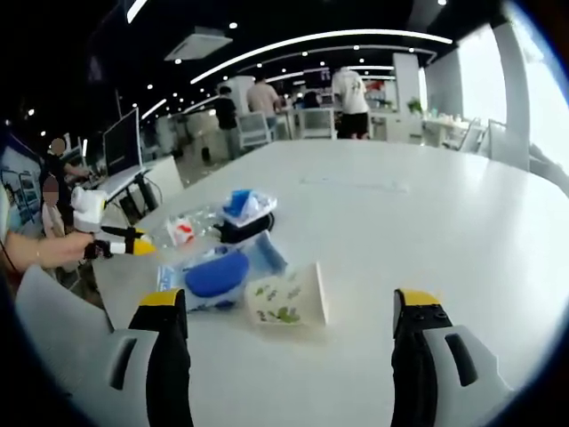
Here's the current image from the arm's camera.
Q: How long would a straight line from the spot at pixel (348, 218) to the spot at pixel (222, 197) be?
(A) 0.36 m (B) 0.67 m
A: (A) 0.36 m
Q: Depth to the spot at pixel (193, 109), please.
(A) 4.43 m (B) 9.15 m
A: (A) 4.43 m
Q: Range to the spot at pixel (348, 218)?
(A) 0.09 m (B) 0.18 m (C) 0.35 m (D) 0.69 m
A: (C) 0.35 m
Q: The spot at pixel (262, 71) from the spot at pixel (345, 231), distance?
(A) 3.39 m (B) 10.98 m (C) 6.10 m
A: (C) 6.10 m
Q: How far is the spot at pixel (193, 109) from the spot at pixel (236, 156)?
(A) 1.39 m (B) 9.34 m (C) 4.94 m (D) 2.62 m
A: (D) 2.62 m
